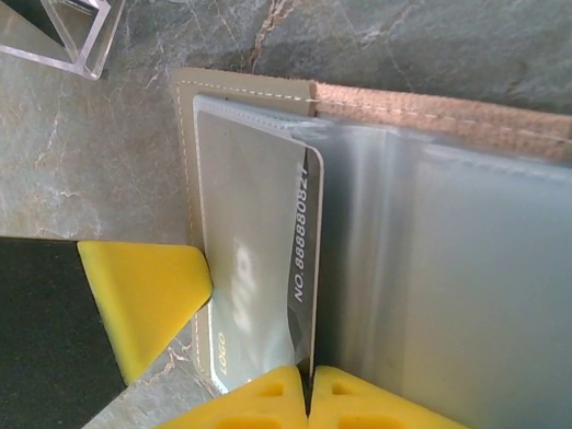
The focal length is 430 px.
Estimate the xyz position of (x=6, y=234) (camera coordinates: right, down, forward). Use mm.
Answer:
(-207, 15, 326)

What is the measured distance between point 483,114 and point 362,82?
0.082ft

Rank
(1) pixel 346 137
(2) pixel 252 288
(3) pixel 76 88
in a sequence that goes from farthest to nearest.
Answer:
(3) pixel 76 88 > (2) pixel 252 288 > (1) pixel 346 137

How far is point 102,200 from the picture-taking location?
0.19 m

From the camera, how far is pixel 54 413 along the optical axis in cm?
9.1

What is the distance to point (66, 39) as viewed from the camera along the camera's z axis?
0.15m

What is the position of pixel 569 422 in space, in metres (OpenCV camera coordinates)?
(0.042, 0.031, 0.060)

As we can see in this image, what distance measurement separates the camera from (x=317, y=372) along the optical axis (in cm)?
8.6

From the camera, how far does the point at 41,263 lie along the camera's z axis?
92 mm

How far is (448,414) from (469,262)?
28 millimetres

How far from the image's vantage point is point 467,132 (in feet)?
0.23

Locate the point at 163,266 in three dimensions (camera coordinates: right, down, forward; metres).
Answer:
(-0.032, 0.014, 0.113)

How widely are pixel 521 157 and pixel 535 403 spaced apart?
0.04 m

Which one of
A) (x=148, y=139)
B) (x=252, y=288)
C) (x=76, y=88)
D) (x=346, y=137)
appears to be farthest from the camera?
(x=76, y=88)

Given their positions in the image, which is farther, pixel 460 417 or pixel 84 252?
pixel 84 252

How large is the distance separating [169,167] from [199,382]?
82 millimetres

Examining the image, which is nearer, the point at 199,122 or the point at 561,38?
the point at 561,38

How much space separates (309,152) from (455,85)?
0.03 metres

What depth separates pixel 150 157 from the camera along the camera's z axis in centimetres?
14.9

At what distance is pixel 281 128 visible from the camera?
85mm

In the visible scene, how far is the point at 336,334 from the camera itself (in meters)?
0.09

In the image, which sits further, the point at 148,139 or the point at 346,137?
the point at 148,139
